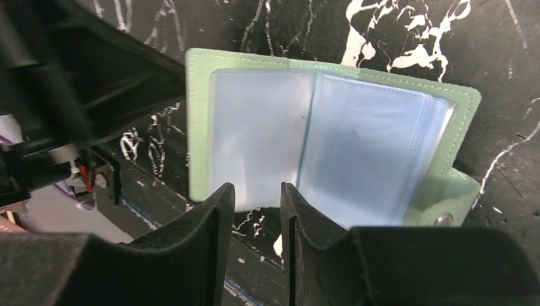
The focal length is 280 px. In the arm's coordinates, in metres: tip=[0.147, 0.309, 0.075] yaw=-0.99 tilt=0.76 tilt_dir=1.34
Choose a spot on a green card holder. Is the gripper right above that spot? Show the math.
Green card holder: pixel (447, 194)
Going straight down, the gripper lands at: (294, 162)
Offset right in the image ≈ 0.088 m
Offset up in the image ≈ -0.002 m
Image right, in the arm's axes = (cos(yaw), sin(yaw)) = (cos(-0.99), sin(-0.99)) = (0.549, -0.836)
Image up, in the arm's axes = (-sin(yaw), cos(yaw)) = (0.836, 0.549)
Move = offset right * image right + offset up * image up = 0.088 * (0.549, -0.836) + (-0.002) * (0.836, 0.549) = (0.047, -0.075) m
Goal = tip + move = (0.147, 0.309) + (0.047, -0.075) = (0.194, 0.234) m
Length of the move = sqrt(0.047^2 + (-0.075)^2) = 0.089 m
Lined up (within 0.02 m)? 0.089 >= 0.02, so no
